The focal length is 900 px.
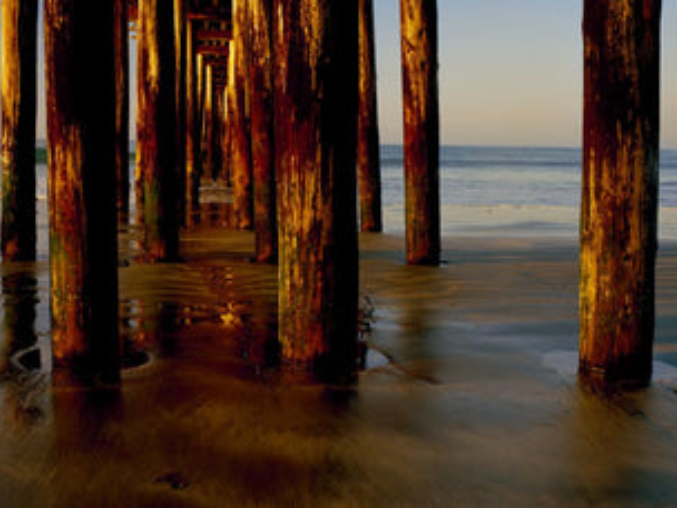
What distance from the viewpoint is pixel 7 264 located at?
257 inches

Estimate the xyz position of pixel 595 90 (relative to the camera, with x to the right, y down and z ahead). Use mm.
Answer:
(877, -568, 3285)

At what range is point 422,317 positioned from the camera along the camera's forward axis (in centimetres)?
494

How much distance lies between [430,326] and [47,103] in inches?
95.7

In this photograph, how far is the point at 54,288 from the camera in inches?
124

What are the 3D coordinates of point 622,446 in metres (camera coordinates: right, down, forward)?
(0.87, 0.60, 2.95)

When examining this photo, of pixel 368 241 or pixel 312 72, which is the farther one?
pixel 368 241

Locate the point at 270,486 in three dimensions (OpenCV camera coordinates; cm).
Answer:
(-19, 63, 244)

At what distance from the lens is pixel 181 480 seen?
2.43 m

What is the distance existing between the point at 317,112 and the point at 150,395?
3.80 feet

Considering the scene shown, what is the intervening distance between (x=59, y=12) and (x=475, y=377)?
213 cm

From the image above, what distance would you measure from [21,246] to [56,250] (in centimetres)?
382

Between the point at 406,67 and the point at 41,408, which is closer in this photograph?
the point at 41,408

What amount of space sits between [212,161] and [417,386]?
21.6m

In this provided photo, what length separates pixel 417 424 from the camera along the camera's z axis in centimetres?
306

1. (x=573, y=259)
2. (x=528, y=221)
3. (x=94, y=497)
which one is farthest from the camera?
(x=528, y=221)

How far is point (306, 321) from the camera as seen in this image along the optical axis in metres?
3.27

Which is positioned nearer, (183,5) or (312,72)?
(312,72)

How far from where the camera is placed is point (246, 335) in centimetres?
424

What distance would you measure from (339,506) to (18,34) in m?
4.79

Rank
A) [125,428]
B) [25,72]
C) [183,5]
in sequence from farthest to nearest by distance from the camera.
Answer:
[183,5], [25,72], [125,428]

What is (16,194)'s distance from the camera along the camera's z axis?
6.47 metres

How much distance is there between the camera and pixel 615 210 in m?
3.31
